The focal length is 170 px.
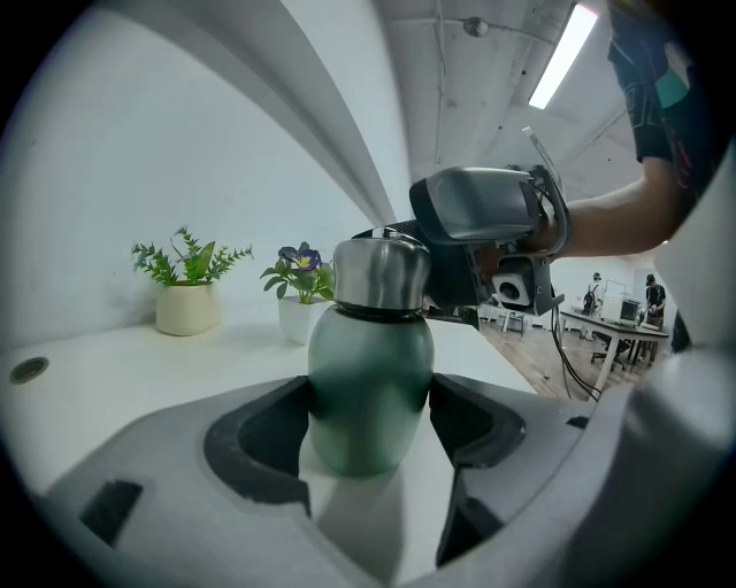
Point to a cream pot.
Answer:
[190,301]

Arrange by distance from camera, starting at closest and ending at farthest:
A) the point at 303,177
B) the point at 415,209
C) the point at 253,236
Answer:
1. the point at 415,209
2. the point at 253,236
3. the point at 303,177

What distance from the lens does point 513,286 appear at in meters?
0.11

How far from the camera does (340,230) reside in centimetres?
92.5

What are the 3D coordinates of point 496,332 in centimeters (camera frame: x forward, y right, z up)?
(295.7, 256.3, -80.6)

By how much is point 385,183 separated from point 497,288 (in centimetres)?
122.9

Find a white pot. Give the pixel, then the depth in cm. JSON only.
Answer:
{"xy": [301, 301], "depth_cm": 24.9}

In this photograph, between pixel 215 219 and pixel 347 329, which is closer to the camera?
pixel 347 329

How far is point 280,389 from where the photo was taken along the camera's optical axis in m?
0.06

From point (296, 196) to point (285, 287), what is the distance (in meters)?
0.48

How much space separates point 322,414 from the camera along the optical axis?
2.90 inches

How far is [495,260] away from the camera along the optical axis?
0.442 feet

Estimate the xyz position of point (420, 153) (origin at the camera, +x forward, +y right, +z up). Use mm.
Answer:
(2439, 902, 2389)

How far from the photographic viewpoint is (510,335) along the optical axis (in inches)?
109.04

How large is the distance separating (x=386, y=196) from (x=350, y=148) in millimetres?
564

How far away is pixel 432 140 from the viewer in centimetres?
208.0

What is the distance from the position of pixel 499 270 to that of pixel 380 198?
1318 millimetres

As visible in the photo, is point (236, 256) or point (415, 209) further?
point (236, 256)

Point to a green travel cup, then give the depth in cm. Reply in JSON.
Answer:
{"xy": [372, 379], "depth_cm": 6.6}

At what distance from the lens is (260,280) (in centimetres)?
46.5
